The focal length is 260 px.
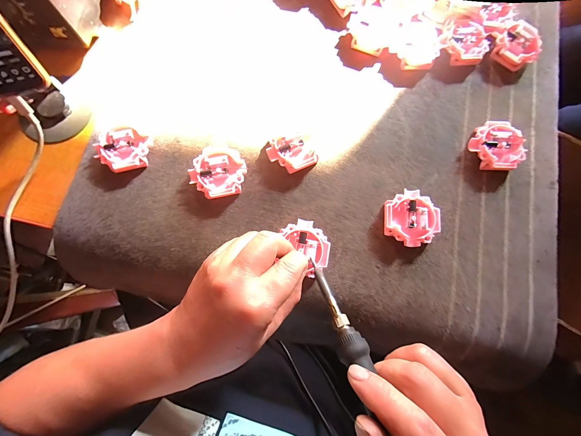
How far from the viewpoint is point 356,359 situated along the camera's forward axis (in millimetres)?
177

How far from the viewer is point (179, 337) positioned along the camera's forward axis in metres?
0.192

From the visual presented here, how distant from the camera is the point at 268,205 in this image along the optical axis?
263mm

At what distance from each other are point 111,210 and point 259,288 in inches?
7.43

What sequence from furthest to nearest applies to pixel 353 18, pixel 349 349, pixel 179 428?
pixel 353 18 > pixel 179 428 > pixel 349 349

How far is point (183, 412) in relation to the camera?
9.92 inches

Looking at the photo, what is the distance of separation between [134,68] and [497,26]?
1.397 ft

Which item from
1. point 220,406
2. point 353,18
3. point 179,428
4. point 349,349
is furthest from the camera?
point 353,18

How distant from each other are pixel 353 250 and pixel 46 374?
0.955 ft

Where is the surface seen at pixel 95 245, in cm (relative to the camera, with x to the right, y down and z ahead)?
(-19.7, 2.8, 25.8)

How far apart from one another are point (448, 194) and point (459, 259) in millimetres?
68

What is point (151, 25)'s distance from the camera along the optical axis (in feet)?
1.026

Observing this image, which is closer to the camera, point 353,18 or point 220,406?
point 220,406

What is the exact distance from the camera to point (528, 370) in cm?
25.1

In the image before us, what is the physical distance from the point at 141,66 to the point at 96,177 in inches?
5.70

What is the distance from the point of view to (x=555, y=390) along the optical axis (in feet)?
3.065

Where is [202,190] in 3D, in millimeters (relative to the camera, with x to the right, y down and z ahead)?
(-87, -27, 253)

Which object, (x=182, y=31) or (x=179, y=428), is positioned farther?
(x=182, y=31)

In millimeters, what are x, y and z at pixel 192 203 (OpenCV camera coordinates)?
(-101, -14, 263)

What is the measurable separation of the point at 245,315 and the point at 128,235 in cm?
16.5

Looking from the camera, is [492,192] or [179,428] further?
[492,192]

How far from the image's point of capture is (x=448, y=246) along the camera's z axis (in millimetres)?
257

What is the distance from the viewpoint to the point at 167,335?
0.198m
